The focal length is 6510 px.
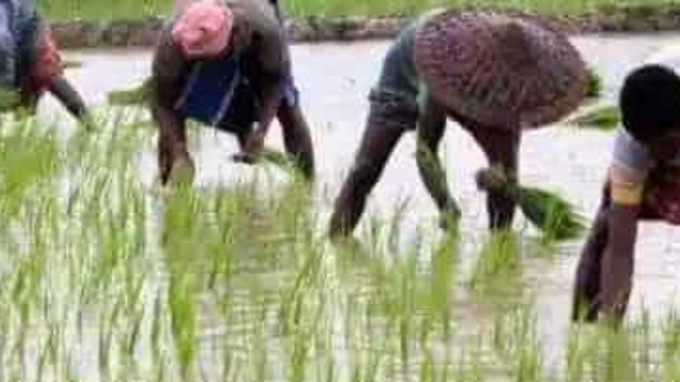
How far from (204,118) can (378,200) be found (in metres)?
0.71

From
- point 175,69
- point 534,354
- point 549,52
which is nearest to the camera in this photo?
point 534,354

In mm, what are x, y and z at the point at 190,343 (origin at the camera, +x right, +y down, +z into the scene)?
(-266, 272, 11638)

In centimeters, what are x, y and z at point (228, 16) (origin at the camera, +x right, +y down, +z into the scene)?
(-27, -43, 1589)

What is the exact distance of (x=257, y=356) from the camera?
11.5 metres

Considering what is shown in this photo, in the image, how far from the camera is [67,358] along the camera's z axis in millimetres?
11492

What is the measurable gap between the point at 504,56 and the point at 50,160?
4373 millimetres

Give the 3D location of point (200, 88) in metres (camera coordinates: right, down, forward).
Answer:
(-0.35, -0.26, 16.50)

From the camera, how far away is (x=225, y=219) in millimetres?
15599

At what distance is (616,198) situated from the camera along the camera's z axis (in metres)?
11.5

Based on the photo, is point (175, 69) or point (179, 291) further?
point (175, 69)

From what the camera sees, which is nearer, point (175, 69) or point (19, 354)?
point (19, 354)

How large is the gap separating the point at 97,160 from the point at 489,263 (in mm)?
4237

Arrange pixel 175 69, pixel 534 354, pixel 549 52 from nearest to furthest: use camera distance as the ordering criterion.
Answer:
pixel 534 354, pixel 549 52, pixel 175 69

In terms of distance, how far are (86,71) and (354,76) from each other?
1992mm

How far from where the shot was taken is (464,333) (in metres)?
12.3

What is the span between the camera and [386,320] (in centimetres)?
1250

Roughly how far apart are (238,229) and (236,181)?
2.17 m

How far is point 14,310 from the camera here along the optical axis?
12833 millimetres

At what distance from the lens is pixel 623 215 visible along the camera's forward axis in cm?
1144

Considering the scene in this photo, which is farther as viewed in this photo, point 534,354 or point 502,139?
point 502,139

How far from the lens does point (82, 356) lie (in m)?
11.9

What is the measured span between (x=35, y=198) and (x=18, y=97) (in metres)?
1.98
